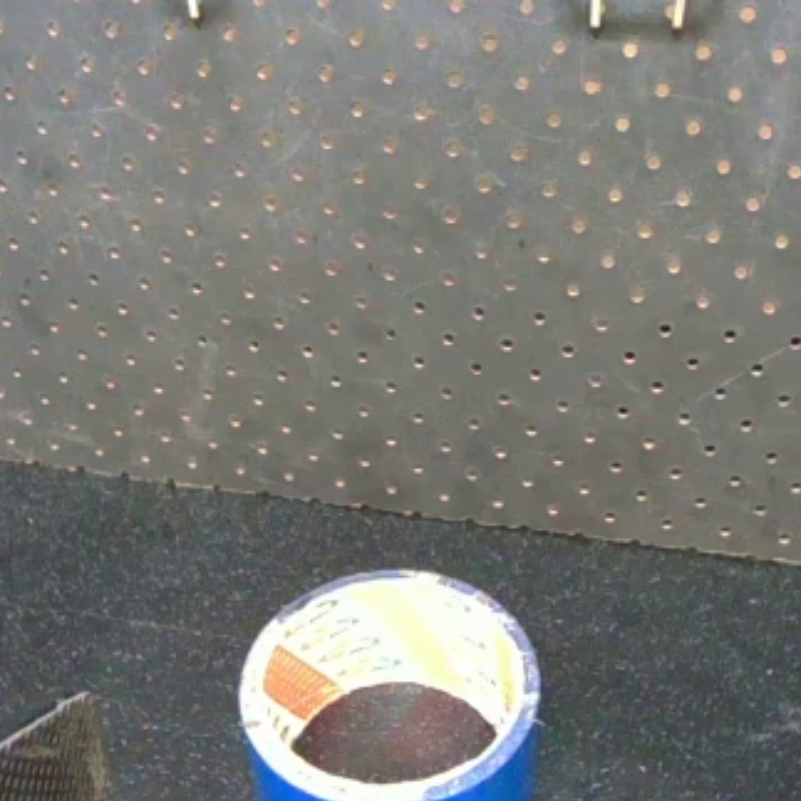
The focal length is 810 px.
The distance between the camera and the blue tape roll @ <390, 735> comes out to 27 centimetres.
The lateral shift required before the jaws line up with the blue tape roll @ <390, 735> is 4 centimetres left.
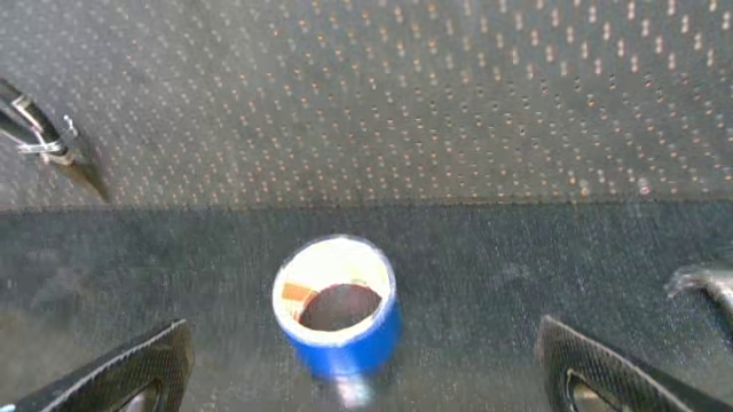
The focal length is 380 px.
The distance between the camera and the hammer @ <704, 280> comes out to 26 centimetres.
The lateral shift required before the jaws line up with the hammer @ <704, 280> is 23 centimetres right.
